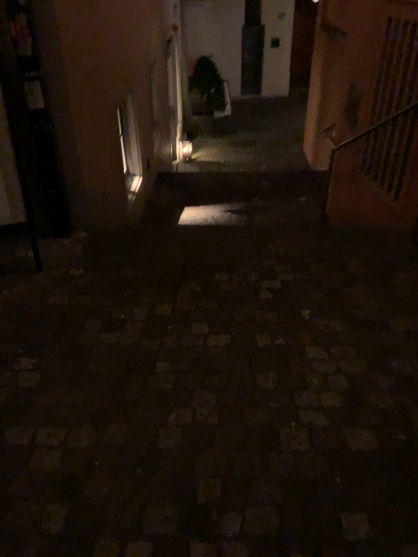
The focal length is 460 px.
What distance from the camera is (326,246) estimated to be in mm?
3004

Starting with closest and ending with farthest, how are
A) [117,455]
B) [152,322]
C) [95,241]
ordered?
[117,455], [152,322], [95,241]

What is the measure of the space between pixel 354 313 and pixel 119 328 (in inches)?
45.0

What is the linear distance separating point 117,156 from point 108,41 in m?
0.93

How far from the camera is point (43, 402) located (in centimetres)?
172

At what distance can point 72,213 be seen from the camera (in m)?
3.09

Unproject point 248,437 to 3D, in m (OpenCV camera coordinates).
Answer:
(0.14, 0.56, 1.57)

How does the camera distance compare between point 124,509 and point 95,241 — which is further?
point 95,241

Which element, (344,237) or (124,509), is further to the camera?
(344,237)

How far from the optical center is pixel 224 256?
2.88 m

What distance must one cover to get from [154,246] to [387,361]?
1.68 m

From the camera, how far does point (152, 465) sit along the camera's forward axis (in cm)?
147

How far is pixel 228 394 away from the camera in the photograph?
176 cm

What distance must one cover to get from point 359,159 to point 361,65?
766mm

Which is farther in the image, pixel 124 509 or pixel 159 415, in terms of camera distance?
pixel 159 415

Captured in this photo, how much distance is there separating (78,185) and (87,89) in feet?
2.06

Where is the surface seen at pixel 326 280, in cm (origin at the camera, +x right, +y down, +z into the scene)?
(66, 5, 258)

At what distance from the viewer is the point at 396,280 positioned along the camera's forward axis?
2537 mm

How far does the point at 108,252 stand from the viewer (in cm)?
298

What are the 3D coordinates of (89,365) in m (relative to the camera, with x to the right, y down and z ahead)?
(-0.50, 0.39, 1.93)

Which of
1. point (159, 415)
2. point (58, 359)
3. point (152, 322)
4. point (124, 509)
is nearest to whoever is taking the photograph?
point (124, 509)

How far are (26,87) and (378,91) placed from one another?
254cm

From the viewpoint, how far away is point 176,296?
245cm
